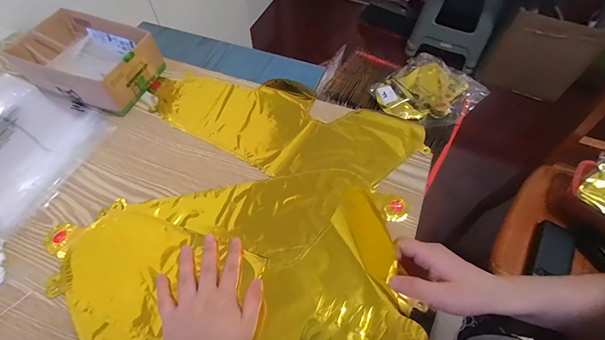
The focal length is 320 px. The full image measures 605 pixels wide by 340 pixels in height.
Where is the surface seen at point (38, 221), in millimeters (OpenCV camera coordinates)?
(-338, 66, 405)

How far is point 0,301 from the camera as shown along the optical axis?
0.355 m

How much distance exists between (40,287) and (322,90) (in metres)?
0.685

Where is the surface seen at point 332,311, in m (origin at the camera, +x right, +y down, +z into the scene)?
(0.033, 0.155, 0.347)

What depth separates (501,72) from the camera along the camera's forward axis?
1659 mm

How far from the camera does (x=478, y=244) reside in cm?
119.3

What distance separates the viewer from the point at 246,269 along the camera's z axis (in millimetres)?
367

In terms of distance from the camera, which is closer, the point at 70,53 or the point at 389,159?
the point at 389,159

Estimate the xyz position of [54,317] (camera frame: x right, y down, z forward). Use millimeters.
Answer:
(-272, 161, 347)

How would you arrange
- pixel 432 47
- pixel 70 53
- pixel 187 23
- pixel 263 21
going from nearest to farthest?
pixel 70 53 < pixel 187 23 < pixel 432 47 < pixel 263 21

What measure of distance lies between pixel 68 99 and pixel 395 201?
0.538 m

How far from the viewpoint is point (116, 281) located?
36.1 cm

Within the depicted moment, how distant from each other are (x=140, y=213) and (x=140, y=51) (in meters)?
0.263

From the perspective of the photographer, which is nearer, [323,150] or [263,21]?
[323,150]

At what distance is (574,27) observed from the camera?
1360 millimetres

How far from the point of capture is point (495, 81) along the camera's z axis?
1.710 metres

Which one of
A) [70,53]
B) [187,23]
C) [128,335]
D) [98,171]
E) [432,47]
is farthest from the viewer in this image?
[432,47]

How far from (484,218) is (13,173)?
131.1 centimetres

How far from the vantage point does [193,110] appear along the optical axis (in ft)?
1.650

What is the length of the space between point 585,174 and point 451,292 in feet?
2.529

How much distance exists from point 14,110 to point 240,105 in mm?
359

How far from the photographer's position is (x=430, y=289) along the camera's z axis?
11.95 inches

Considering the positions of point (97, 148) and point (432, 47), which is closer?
point (97, 148)
